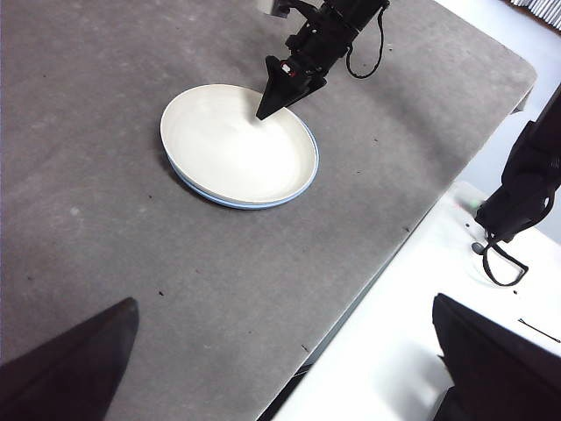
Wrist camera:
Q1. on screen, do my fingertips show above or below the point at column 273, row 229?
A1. below

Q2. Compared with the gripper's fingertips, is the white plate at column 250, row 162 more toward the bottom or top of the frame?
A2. top

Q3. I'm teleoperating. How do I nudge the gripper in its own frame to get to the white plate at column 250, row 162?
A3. left by 5.0 cm; down by 5.4 cm; forward by 41.2 cm

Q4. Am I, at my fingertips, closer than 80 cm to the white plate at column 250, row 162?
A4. yes

